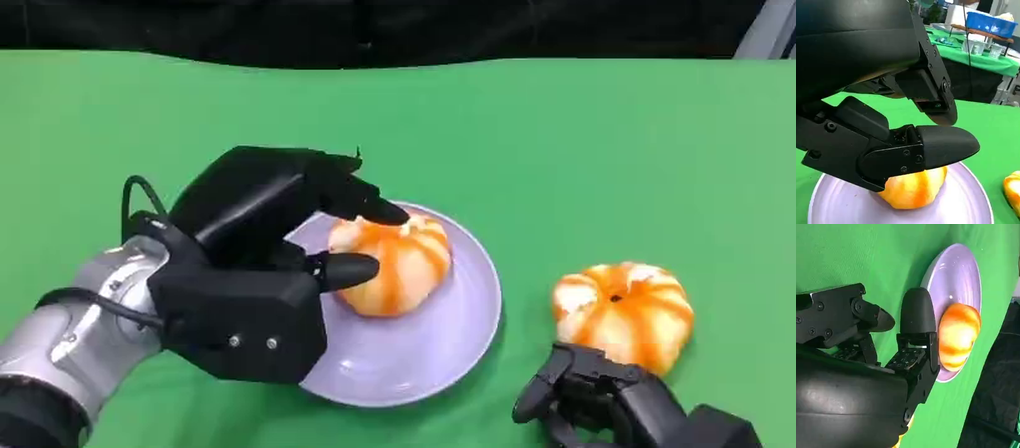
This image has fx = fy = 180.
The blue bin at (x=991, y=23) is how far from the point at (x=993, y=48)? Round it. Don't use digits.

eleven centimetres

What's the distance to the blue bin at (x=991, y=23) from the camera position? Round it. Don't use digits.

eighty-three centimetres

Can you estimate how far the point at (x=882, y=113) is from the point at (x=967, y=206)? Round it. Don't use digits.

twenty-five centimetres

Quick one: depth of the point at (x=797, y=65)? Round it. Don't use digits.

six centimetres

